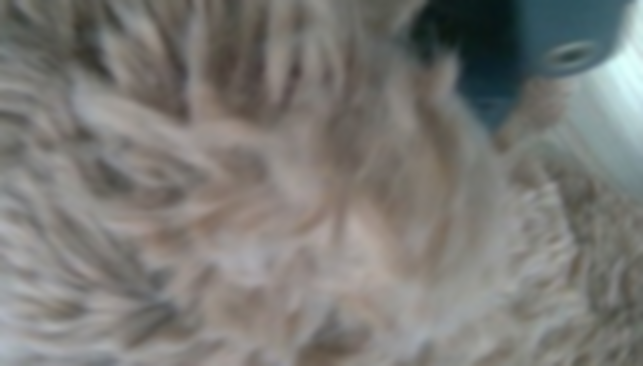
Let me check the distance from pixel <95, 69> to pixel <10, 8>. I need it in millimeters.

14 mm

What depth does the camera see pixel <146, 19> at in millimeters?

62 mm

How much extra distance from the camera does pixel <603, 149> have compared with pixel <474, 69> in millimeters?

121 mm

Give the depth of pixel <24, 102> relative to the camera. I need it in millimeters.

67 mm

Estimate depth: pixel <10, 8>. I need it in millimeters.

65 mm

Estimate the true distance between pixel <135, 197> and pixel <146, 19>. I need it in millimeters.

23 mm

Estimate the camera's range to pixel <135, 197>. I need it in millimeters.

66 mm

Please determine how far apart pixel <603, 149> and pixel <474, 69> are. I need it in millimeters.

147 mm

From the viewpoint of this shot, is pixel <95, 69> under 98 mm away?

yep

